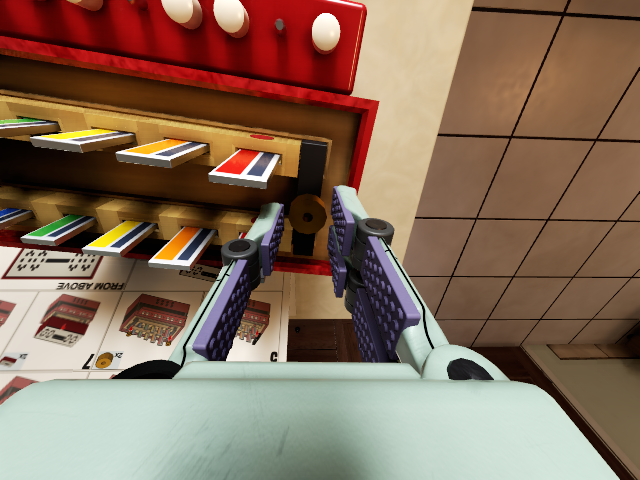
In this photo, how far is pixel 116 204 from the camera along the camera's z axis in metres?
0.167

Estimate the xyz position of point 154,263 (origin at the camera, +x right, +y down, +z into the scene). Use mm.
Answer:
(-96, 14, 132)

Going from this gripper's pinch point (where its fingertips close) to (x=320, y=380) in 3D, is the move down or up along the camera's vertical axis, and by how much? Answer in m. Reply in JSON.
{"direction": "down", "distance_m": 0.028}

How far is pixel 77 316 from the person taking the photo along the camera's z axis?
271 millimetres

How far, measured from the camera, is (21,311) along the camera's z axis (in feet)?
0.891

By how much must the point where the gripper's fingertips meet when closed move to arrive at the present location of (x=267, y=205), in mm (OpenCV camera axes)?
(-23, -15, 3)

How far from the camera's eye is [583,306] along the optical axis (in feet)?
5.393

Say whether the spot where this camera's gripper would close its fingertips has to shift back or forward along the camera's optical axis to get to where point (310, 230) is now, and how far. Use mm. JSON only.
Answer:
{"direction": "forward", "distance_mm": 21}

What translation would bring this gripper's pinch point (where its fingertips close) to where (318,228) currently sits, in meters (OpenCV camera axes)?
(0.007, -0.003, 0.021)

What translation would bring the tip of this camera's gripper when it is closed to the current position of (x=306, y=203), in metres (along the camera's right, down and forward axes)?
(-0.001, -0.018, 0.011)

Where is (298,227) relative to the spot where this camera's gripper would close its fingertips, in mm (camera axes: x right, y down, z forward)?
(-7, -3, 20)

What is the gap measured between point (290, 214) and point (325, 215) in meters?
0.022

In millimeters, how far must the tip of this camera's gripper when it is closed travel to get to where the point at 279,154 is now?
54

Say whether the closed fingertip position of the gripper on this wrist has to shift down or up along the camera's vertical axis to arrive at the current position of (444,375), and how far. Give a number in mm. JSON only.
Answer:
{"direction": "down", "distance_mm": 29}

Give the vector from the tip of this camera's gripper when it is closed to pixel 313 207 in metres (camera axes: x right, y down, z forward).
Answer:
(0.004, -0.016, 0.013)

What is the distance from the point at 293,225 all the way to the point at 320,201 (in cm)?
2.4

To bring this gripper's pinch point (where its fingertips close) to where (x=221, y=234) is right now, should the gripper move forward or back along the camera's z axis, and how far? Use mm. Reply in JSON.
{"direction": "forward", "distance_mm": 41}

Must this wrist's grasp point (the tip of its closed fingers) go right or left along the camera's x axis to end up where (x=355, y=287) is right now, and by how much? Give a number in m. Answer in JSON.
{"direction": "right", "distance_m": 0.023}

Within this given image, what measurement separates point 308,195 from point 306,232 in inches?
0.96

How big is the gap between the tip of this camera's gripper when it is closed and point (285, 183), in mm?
63
